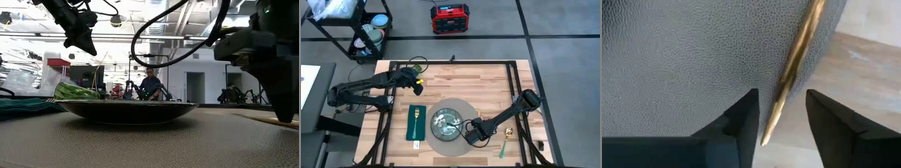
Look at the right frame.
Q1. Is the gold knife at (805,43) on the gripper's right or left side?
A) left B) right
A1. B)

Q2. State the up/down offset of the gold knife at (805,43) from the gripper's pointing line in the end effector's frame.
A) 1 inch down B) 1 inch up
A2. B)

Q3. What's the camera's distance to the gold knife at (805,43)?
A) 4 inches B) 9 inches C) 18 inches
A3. A)

